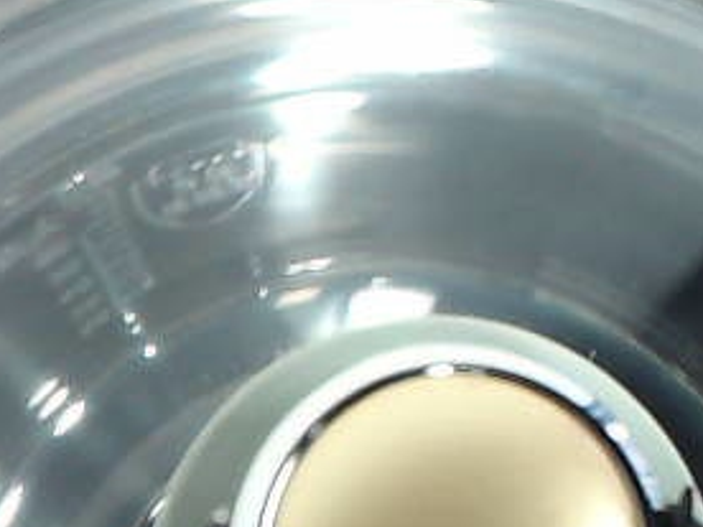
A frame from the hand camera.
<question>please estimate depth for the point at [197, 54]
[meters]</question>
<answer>0.180</answer>
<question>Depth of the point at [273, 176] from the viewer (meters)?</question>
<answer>0.191</answer>
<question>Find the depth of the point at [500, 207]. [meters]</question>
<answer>0.193</answer>
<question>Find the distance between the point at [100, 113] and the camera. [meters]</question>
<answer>0.179</answer>
